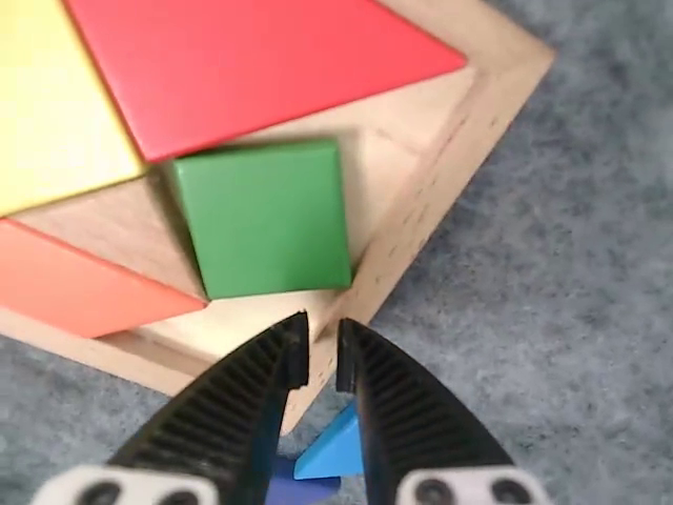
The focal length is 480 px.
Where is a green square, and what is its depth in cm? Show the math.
Position in the image: (263, 205)
Opposite edges: (189, 227), (344, 211)
Apparent size = sqrt((344 - 189)^2 + (227 - 211)^2) = 156 px
Physical size: about 3.6 cm
Distance = focal length * physical size / apparent size = 480 * 3.6 / 156 = 11.1 cm
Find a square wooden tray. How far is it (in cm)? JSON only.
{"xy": [414, 141], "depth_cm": 10.6}
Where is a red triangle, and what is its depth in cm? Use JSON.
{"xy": [202, 73], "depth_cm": 9.5}
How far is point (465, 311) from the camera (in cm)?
12.9
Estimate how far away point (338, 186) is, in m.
0.106
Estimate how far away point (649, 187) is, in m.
0.111
